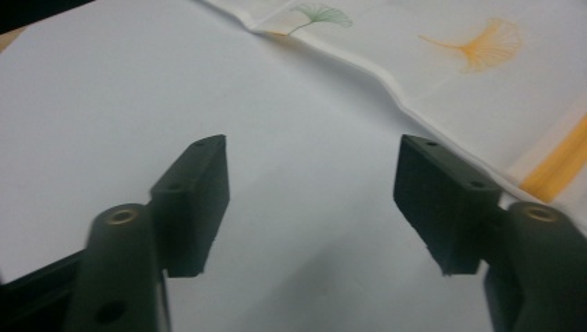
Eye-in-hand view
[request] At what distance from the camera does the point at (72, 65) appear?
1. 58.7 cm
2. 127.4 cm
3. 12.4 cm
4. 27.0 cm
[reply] 4. 27.0 cm
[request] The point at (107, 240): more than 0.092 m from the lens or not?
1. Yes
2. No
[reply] 2. No
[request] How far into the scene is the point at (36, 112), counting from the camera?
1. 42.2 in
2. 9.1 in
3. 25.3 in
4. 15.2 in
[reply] 2. 9.1 in
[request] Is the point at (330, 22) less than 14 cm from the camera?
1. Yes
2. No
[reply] 2. No
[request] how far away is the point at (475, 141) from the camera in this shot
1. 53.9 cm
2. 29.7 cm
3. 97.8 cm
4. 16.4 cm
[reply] 4. 16.4 cm
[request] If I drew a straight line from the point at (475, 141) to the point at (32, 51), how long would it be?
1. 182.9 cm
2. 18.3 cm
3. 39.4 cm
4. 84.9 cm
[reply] 3. 39.4 cm
